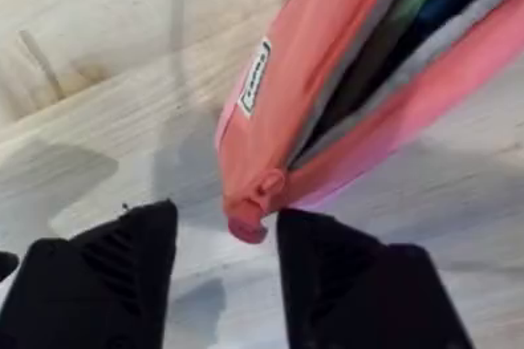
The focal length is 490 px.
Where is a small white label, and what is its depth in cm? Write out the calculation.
Position in the image: (263, 53)
Endpoints: (243, 110), (267, 38)
Size in the image = sqrt((267 - 243)^2 + (110 - 38)^2) = 76 px
True size ≈ 3.6 cm
Distance from the camera = focal length * true size / size in the image = 490 * 3.6 / 76 = 23.2 cm
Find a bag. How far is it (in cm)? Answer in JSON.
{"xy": [407, 19], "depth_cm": 17.9}
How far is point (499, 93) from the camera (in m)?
0.252
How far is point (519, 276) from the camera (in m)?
0.286
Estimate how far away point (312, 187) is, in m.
0.186
